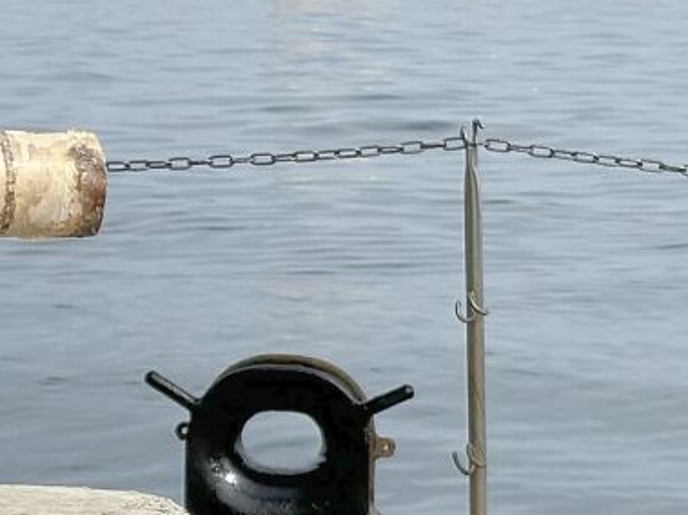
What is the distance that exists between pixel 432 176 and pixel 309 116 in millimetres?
6009

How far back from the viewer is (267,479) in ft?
16.3

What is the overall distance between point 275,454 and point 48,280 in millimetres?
7196

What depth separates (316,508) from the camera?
4.92 meters

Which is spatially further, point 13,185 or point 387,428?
point 387,428

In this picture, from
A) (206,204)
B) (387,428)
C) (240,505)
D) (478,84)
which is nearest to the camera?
(240,505)

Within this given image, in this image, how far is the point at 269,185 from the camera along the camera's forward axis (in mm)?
25287

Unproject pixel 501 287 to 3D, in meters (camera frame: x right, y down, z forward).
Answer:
(1.34, 0.25, 20.14)

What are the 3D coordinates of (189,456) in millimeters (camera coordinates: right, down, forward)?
(-329, 424, 5002)

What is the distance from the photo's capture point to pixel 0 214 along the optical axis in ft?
8.14

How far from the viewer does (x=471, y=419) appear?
17.2 feet

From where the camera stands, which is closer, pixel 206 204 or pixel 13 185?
pixel 13 185

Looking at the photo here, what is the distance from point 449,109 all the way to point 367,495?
1227 inches

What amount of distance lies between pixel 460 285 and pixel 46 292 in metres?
3.42

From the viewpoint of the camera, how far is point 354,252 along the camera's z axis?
70.3ft

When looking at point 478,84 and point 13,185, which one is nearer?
point 13,185

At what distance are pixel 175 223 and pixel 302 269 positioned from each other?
3309 millimetres

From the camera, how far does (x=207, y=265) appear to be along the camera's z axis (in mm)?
20600

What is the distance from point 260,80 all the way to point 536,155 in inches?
1341

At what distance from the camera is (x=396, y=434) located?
1411 centimetres

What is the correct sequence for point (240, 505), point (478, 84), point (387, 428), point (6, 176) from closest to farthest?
point (6, 176), point (240, 505), point (387, 428), point (478, 84)

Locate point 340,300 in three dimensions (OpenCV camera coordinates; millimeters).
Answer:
(-30, 341, 18815)

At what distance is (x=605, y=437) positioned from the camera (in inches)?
582
